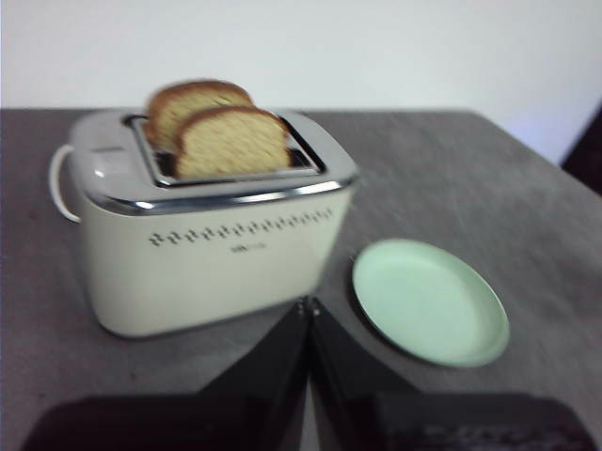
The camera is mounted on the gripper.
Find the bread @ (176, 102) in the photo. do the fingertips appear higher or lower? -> Lower.
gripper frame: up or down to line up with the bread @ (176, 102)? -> Up.
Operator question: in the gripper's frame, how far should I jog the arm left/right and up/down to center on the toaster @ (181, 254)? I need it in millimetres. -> Left 105 mm / down 74 mm.
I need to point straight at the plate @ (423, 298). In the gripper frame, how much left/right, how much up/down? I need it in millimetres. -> Right 148 mm / down 207 mm.
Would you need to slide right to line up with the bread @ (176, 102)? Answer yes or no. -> No.
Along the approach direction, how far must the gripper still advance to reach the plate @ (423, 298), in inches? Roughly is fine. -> 14 in.
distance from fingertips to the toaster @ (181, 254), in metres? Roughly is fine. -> 0.25 m.
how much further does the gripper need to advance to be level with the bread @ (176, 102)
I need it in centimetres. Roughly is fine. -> 27 cm.
